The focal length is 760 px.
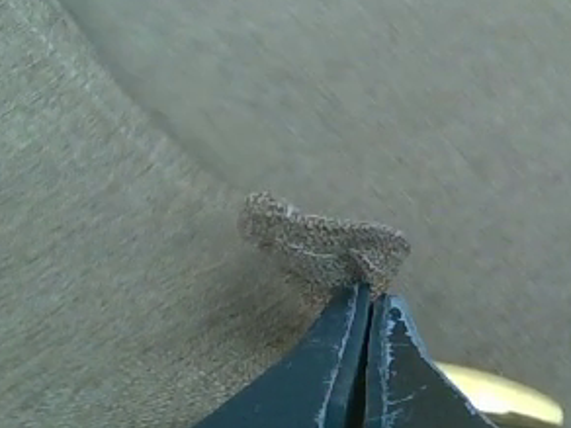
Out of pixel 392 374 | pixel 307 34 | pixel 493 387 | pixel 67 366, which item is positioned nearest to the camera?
pixel 392 374

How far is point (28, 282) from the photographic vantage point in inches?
9.82

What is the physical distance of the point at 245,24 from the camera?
29.3 centimetres

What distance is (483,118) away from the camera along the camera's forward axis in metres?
0.304

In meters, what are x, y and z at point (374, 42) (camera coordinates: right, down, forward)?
(0.036, -0.069, 0.303)

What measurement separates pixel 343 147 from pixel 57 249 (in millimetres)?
104

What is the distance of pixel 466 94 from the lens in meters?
0.305

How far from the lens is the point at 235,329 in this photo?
10.19 inches

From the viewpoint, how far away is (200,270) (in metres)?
0.261

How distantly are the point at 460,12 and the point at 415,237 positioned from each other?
0.105m

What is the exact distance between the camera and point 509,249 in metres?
0.288

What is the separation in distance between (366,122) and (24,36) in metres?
0.123

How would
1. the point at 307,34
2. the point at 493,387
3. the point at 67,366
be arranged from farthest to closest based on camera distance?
the point at 307,34 → the point at 493,387 → the point at 67,366

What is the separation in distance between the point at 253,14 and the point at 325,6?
30 mm

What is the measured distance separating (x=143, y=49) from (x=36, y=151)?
0.052m

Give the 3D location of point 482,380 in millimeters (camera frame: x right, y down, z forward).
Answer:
(69, 59, 265)

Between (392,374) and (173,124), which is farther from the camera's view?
(173,124)

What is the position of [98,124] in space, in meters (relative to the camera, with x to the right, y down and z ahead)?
(-0.062, -0.030, 0.269)

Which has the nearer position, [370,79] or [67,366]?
[67,366]

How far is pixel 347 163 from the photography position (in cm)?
28.4

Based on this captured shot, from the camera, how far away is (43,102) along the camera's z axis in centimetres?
26.8

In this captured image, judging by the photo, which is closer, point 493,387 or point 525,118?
point 493,387

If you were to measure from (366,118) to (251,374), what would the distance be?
0.104m
